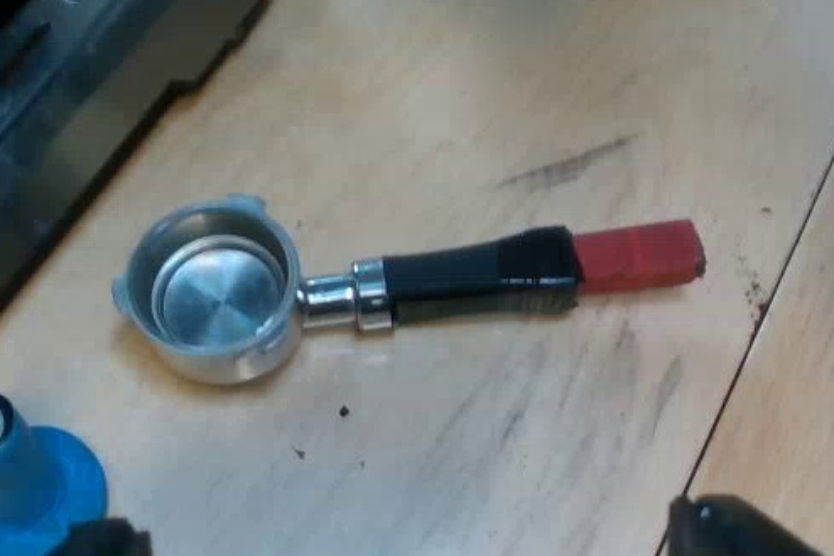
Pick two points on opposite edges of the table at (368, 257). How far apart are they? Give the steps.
Real size ≈ 24.8 cm
Edge pixels: (136, 154), (712, 412)
Size in pixels = √((712 - 136)² + (412 - 154)²) = 631 px
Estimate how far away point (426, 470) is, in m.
0.360
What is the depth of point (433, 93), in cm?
44.2
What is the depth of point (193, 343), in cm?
35.7
